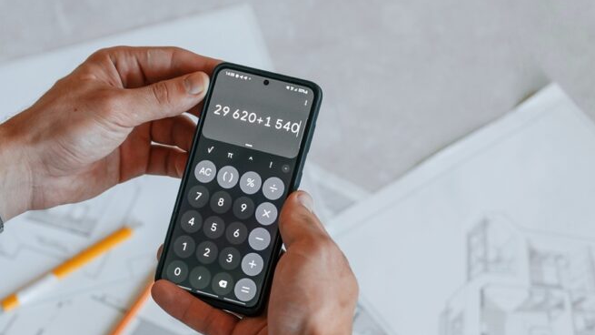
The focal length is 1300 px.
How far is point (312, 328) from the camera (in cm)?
83.7
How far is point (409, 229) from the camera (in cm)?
108.0
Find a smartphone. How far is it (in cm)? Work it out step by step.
Position in the image: (238, 186)
Edges: (208, 301), (268, 72)
Size in the image = sqrt((268 - 208)^2 + (301 - 72)^2) = 237 px
Physical size: about 16.9 cm
Depth = focal length * physical size / size in the image = 1300 * 16.9 / 237 = 92.7 cm
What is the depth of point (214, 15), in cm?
116.4
